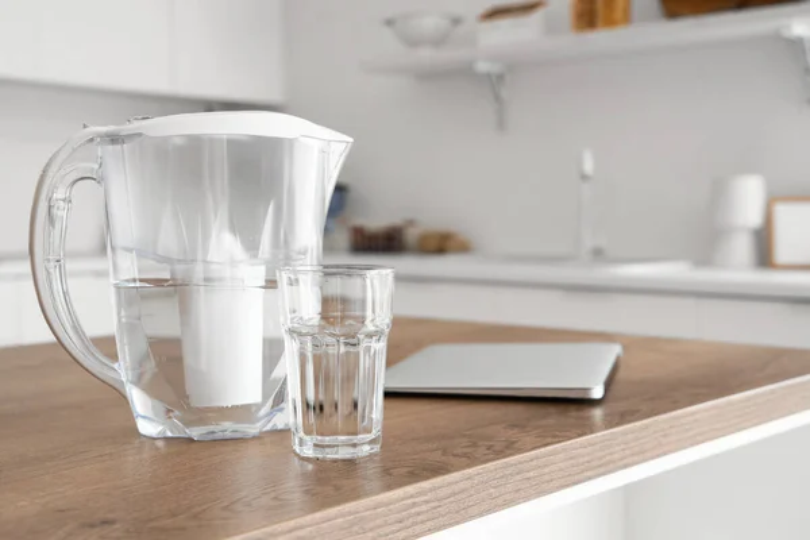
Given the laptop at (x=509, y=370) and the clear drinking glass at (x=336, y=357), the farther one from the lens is the laptop.
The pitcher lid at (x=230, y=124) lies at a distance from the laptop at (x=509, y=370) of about 0.46 metres.
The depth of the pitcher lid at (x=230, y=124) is 1.31 metres.
